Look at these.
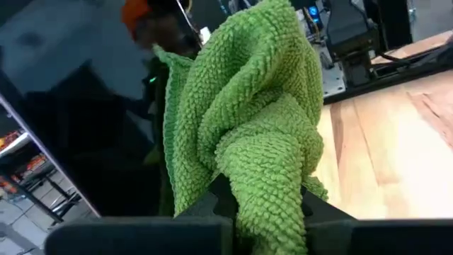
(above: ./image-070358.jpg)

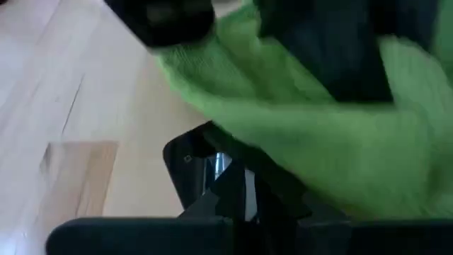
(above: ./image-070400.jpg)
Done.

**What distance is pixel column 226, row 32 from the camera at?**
approx. 14.1 cm

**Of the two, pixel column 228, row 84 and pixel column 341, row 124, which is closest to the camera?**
pixel column 341, row 124

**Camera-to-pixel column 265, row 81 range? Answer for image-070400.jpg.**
approx. 12.4 cm

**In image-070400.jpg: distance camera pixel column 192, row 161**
approx. 11.1 cm

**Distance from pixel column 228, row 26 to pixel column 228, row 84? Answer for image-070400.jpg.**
approx. 4.4 cm

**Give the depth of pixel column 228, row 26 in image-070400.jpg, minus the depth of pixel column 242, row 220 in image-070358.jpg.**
8.1 cm

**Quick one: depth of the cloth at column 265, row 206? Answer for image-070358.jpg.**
approx. 6.1 cm

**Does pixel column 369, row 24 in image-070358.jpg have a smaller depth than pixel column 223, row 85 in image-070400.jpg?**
no

